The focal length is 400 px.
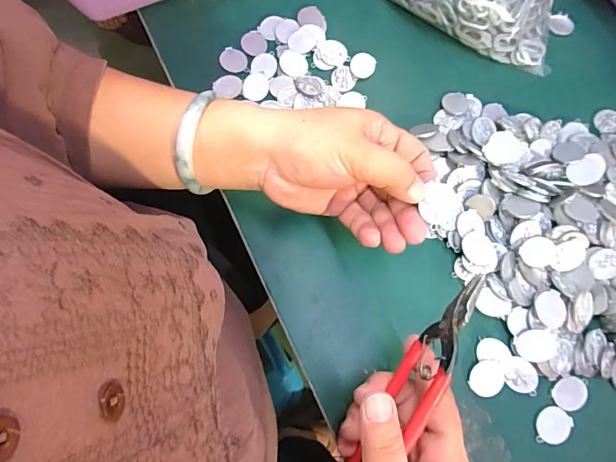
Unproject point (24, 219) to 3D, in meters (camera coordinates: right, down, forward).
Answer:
(-0.106, -0.004, 0.145)

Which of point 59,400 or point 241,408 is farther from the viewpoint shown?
point 241,408

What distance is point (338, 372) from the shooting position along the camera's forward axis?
0.29 meters

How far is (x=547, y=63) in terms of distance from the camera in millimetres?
371

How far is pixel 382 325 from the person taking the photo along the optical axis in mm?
299

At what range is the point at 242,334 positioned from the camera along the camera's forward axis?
349mm

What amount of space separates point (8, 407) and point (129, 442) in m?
0.05

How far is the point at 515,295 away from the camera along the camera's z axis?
30.3 cm

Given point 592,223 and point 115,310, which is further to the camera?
point 592,223

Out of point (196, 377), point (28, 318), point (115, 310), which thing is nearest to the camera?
point (28, 318)

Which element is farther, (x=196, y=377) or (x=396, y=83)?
(x=396, y=83)

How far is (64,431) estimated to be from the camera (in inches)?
5.19

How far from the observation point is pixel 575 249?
0.30 m

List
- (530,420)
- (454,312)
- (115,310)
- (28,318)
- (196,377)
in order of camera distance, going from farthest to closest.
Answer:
1. (530,420)
2. (454,312)
3. (196,377)
4. (115,310)
5. (28,318)

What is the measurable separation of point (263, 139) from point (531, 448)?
10.83 inches

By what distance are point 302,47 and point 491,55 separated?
0.553 ft

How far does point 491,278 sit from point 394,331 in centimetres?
8.5

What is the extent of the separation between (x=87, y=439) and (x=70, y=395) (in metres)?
0.02

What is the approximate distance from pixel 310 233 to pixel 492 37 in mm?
234

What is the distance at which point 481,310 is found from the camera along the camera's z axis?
0.995ft

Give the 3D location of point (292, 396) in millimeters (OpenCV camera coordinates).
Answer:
(-38, 396, 968)

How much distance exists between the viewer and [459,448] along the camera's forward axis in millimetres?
224

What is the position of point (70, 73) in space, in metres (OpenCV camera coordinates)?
(-0.150, -0.100, 0.244)
